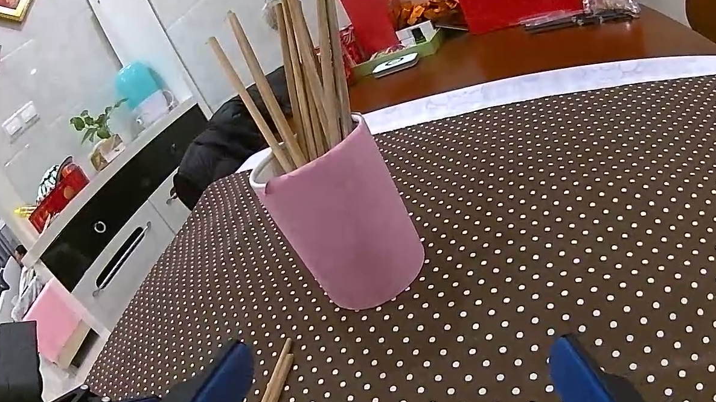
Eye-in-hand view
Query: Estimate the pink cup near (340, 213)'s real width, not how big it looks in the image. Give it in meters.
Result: 0.075 m
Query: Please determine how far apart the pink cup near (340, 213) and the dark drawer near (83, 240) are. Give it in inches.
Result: 44.0 in
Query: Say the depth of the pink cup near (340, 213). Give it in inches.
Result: 8.2 in
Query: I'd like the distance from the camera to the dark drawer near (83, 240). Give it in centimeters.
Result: 81.9 cm
